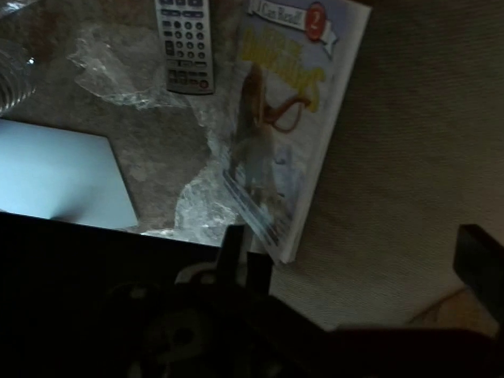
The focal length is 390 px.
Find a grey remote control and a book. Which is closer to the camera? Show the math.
Grey remote control: at (186, 46), depth ≈ 39.1 cm
Book: at (287, 121), depth ≈ 32.7 cm
Comparison: 32.7 < 39.1
Closer to the camera: book
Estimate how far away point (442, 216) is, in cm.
31.4
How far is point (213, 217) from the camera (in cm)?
51.6
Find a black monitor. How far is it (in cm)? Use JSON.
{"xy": [41, 292], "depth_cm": 36.8}
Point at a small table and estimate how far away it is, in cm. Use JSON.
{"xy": [164, 135], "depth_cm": 46.4}
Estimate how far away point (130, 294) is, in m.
0.105
